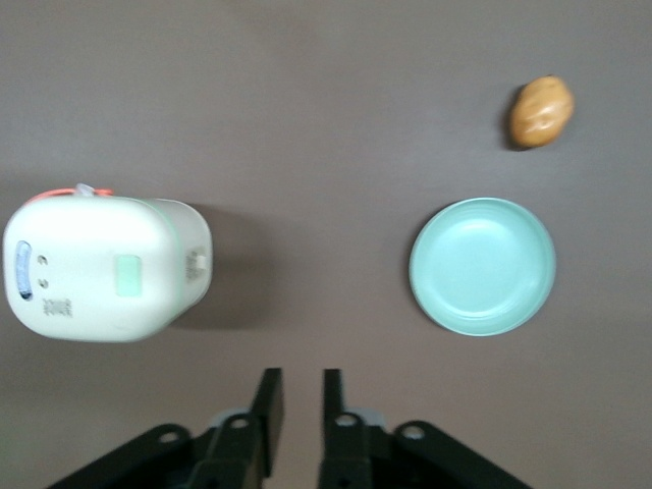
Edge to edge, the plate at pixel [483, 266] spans 8 inches.
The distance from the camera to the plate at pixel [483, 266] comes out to 22 inches.
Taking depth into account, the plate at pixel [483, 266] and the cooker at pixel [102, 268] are 19 inches apart.
